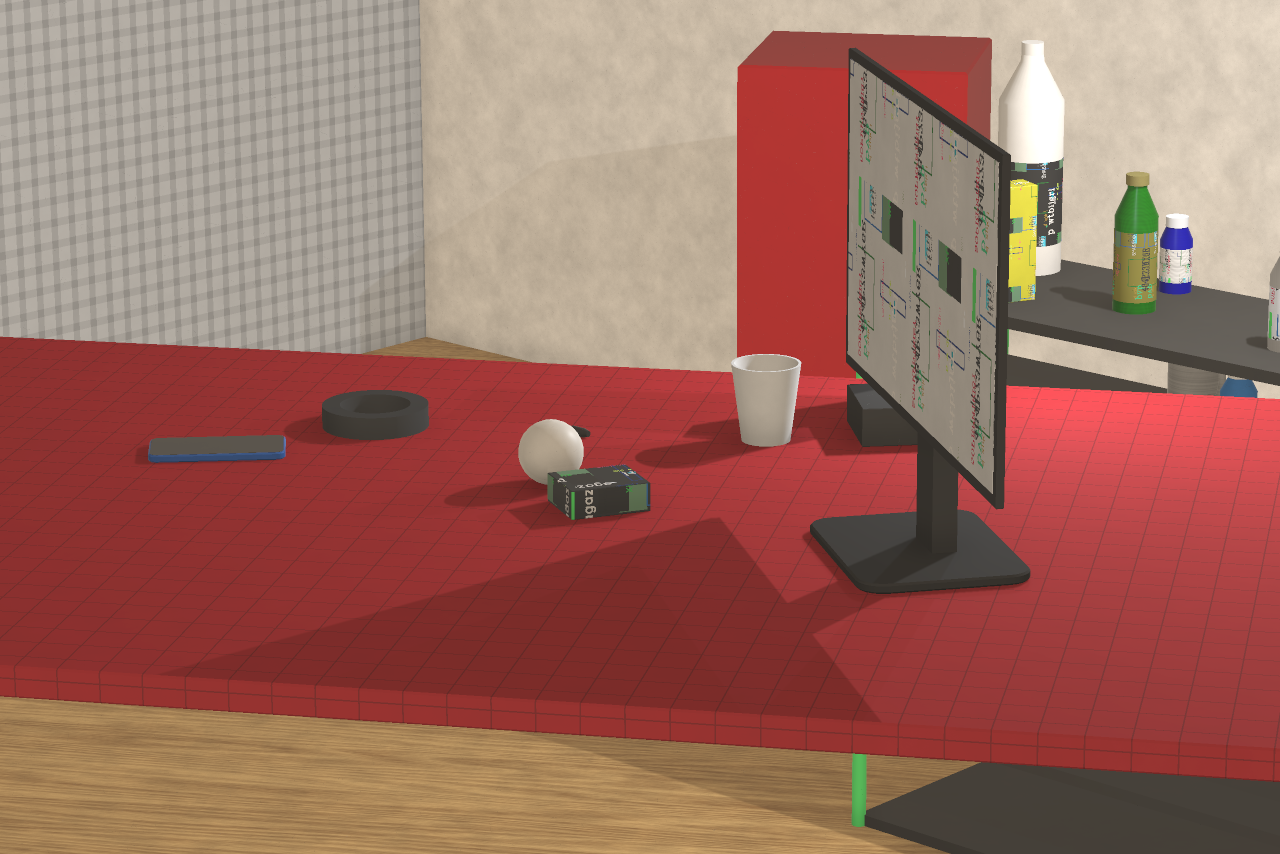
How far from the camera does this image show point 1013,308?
17.466ft

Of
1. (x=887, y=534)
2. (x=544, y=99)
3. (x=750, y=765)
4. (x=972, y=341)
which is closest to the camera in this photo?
(x=972, y=341)

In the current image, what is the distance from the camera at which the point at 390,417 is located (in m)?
4.32

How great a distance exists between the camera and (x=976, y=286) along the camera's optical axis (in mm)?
3658

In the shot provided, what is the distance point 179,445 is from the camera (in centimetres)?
427.5

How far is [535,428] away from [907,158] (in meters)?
0.52

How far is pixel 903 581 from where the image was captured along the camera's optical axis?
12.516ft

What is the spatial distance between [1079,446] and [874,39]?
2501mm

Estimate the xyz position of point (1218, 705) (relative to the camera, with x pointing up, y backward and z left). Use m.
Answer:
(-0.240, -3.511, -0.498)

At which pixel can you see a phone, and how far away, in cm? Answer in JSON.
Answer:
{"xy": [217, 448], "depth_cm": 426.4}

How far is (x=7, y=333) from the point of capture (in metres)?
7.44

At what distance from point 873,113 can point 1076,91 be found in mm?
3076

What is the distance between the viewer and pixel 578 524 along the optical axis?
4027 millimetres

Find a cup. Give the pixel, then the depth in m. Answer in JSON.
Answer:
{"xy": [766, 397], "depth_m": 4.268}

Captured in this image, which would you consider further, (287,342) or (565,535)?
(287,342)

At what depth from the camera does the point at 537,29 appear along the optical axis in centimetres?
784.6

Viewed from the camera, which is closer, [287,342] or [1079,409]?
[1079,409]

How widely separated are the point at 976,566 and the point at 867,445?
0.45 m

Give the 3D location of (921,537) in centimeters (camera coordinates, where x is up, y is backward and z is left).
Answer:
(-10.6, -393.0, -27.1)
